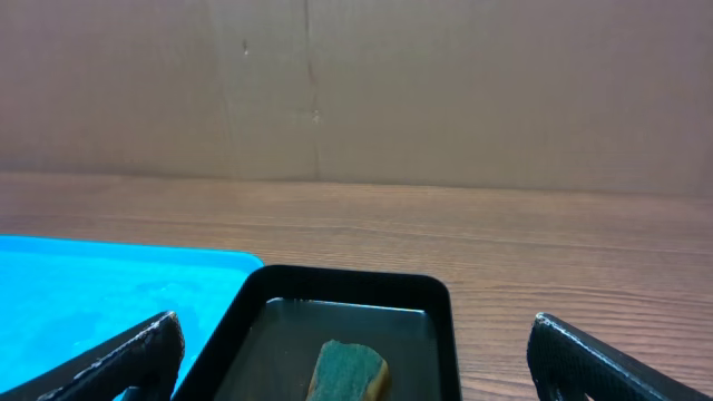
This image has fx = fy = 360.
### Along the viewing direction, how far away is the spot at pixel 381,195?
60.3 centimetres

### What's the camera depth reading for the sponge at 351,373?
26.2 centimetres

### From where this photo was taken, how far away is the tray at 347,283?
35.3 centimetres

### distance camera the spot at pixel 133,357
7.5 centimetres

### Looking at this photo, what's the depth of the spot at pixel 335,224?
52.1 centimetres

### Is the spot at pixel 285,343 more in the foreground than the spot at pixel 243,125? (Y/N)
Y

